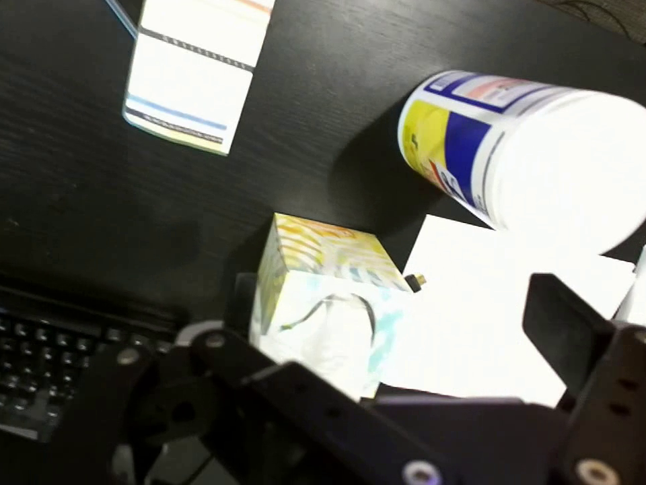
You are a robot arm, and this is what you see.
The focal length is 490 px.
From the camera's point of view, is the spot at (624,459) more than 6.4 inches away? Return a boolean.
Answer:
false
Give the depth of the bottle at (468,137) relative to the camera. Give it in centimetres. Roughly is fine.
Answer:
35 centimetres
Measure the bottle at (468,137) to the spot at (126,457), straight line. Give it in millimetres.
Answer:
317 millimetres
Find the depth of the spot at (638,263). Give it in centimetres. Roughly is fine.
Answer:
60 centimetres
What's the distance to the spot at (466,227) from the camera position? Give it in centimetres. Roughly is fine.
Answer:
54 centimetres
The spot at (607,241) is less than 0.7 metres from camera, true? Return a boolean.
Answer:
true
